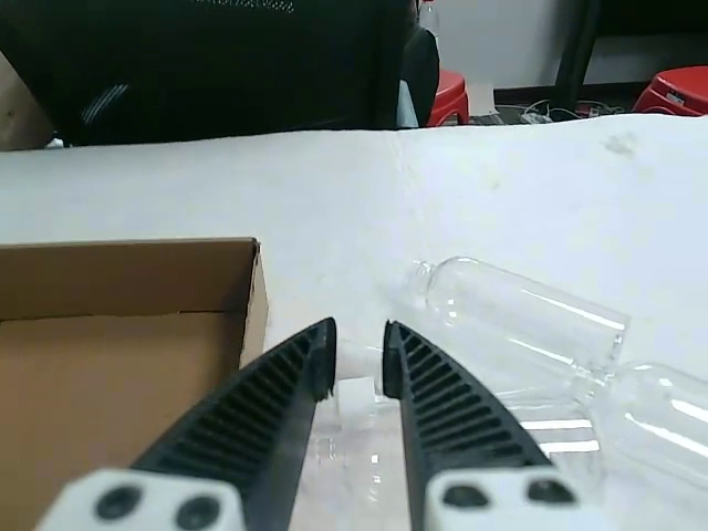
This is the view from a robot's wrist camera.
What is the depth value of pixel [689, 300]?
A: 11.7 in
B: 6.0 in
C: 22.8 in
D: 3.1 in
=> A: 11.7 in
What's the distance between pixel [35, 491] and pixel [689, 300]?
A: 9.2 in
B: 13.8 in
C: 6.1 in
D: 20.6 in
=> B: 13.8 in
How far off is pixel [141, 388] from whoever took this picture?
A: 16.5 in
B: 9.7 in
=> B: 9.7 in
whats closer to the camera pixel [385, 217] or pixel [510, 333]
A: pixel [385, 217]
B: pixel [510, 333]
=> B: pixel [510, 333]
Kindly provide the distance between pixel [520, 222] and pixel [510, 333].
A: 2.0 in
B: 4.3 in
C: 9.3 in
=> B: 4.3 in
